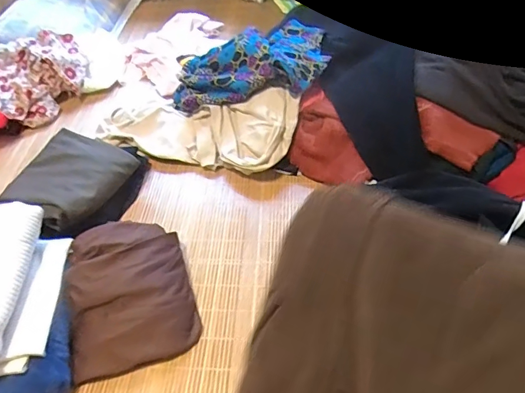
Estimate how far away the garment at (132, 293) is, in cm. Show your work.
Endpoints: (118, 221), (118, 375)
Actual size: about 25.4 cm
Size in the image = 375 - 221 = 154 px
Focal length: about 450 px
Distance = focal length * actual size / size in the image = 450 * 25.4 / 154 = 74.2 cm
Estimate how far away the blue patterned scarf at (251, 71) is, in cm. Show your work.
Endpoints: (173, 93), (331, 56)
Actual size: about 38.7 cm
Size in the image = sqrt((331 - 173)^2 + (93 - 56)^2) = 162 px
Distance = focal length * actual size / size in the image = 450 * 38.7 / 162 = 107.5 cm
